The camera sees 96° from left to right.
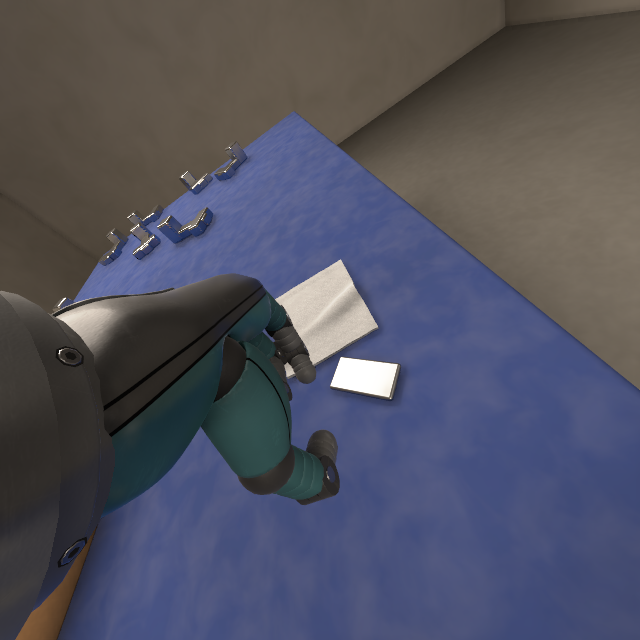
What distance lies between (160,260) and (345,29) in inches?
114.12

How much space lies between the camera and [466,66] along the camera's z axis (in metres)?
2.697

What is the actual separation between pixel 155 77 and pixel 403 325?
3362 millimetres

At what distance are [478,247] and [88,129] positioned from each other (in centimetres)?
343.8

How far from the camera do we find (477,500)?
0.250 meters

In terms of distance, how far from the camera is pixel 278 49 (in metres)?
2.545

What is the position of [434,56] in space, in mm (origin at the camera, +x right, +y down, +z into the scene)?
(1140, -2623, 2833)

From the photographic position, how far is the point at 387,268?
0.475 m

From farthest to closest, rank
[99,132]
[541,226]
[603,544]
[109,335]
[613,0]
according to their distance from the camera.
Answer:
[99,132]
[613,0]
[541,226]
[603,544]
[109,335]

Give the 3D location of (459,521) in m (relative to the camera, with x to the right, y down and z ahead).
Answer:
(0.121, 0.175, 0.248)

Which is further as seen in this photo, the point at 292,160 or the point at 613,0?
the point at 613,0

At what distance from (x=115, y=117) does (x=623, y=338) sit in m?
3.811

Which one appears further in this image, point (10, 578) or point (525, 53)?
point (525, 53)

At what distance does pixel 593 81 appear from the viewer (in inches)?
66.66

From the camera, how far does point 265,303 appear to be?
12.7 centimetres

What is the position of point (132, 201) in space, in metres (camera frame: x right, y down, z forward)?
(-2.023, -1.278, 3.070)

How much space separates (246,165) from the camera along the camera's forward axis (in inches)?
53.36

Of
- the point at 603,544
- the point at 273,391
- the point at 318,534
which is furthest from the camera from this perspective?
the point at 318,534

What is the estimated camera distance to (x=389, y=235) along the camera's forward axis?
52.4 centimetres

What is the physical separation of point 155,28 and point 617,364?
3646mm

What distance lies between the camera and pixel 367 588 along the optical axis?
0.825 feet

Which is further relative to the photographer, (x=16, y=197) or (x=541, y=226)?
(x=16, y=197)

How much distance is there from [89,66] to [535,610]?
376.7 centimetres
